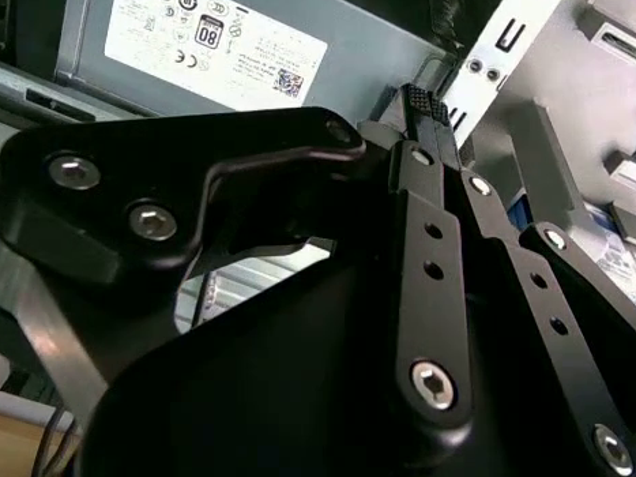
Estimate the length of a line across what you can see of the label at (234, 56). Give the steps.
True size ≈ 7.7 cm
Opposite edges: (114, 3), (308, 89)
Size in pixels = √((308 - 114)² + (89 - 3)²) = 212 px
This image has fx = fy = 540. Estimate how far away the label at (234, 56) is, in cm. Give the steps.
Distance = focal length × true size / size in pixels = 540 × 7.7 / 212 = 19.6 cm
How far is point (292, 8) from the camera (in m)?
0.195
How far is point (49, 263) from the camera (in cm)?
6.9
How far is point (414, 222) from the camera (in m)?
0.094
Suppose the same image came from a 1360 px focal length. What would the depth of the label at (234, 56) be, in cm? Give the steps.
Distance = focal length × true size / size in pixels = 1360 × 7.7 / 212 = 49.4 cm
